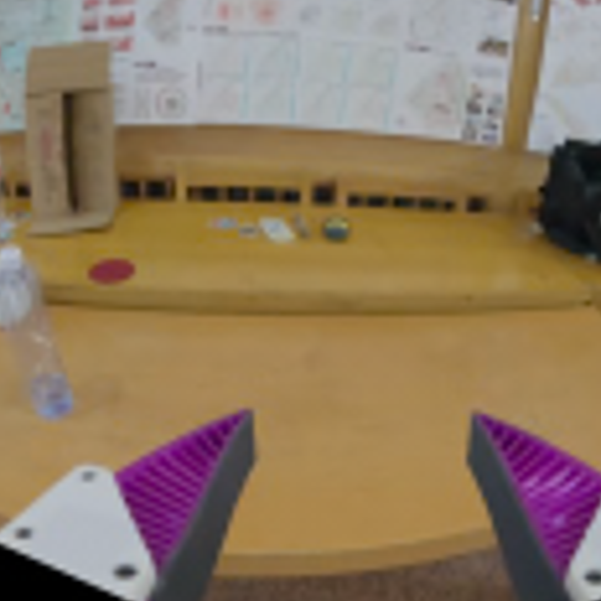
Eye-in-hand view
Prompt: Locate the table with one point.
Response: [303, 396]

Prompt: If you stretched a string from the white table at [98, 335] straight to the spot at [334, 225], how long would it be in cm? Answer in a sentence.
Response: I don't see a white table.

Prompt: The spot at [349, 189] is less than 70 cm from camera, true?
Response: nope

